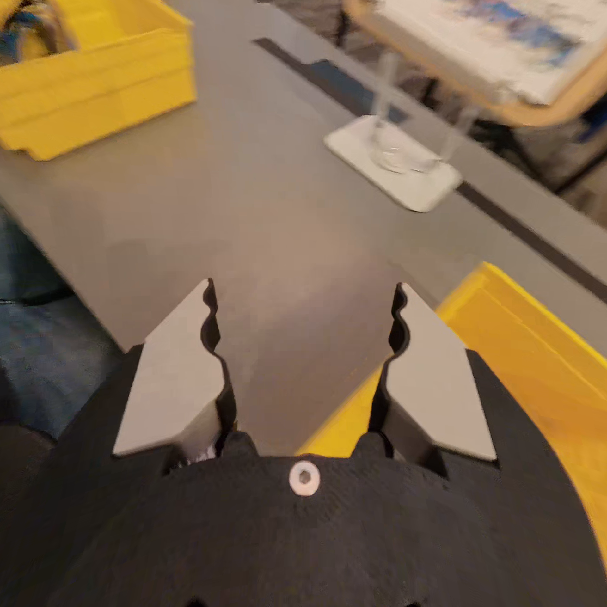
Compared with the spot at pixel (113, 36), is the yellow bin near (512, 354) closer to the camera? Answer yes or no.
Yes.
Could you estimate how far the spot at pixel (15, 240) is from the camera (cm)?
About 35.1 cm.
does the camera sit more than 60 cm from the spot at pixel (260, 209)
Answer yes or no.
No.
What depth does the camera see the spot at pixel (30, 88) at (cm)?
About 29.7 cm.
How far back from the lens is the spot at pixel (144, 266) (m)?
About 0.317 m.
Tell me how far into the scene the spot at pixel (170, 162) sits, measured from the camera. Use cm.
About 39.4 cm.
